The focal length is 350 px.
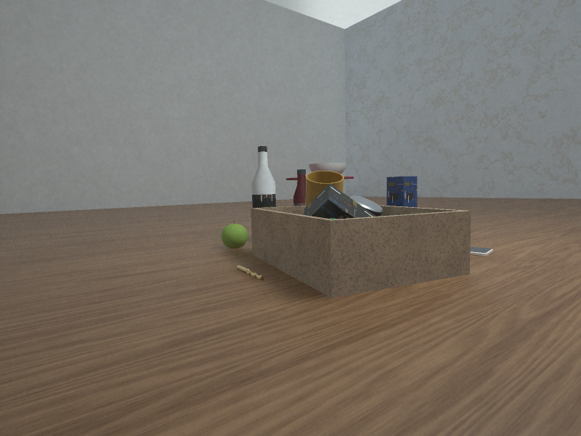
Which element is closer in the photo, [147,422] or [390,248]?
[147,422]

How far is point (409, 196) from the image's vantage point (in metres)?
1.129

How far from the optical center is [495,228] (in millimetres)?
1302

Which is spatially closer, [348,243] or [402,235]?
[348,243]

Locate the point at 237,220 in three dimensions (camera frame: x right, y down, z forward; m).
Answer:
(-0.279, 0.013, 1.865)

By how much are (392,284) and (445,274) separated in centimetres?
12.0

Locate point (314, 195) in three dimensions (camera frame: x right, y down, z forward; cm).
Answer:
(5.5, -5.4, 82.6)

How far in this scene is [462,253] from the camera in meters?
0.650

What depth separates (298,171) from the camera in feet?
4.022

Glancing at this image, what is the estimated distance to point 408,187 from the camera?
3.683 feet

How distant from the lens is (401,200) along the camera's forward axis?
3.666 ft

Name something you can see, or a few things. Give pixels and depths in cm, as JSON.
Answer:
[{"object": "bowl", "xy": [328, 167], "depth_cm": 140.0}]

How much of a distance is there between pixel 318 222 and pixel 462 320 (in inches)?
9.64

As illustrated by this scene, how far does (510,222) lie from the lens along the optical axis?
1474 millimetres

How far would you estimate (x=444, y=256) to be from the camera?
63.3cm

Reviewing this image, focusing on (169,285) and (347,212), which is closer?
(169,285)

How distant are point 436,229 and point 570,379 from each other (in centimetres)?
33.7

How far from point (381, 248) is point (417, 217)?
0.088 m
